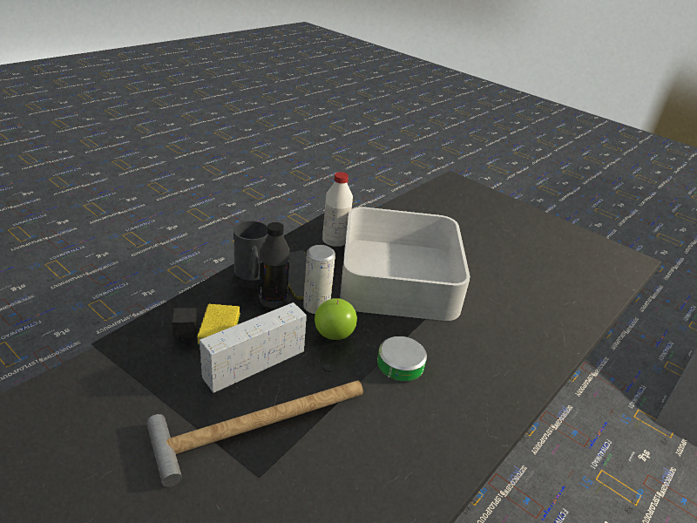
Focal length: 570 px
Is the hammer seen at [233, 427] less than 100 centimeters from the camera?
yes

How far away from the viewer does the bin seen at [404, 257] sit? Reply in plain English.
Seen from the camera, the bin seen at [404, 257] lies at a depth of 130.5 centimeters.

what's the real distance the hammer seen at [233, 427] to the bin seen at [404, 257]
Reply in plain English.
In the real scene, the hammer seen at [233, 427] and the bin seen at [404, 257] are separated by 60.1 centimeters, point to point.

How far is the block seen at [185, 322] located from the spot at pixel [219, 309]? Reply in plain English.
The block seen at [185, 322] and the spot at pixel [219, 309] sit about 7.6 centimeters from each other.

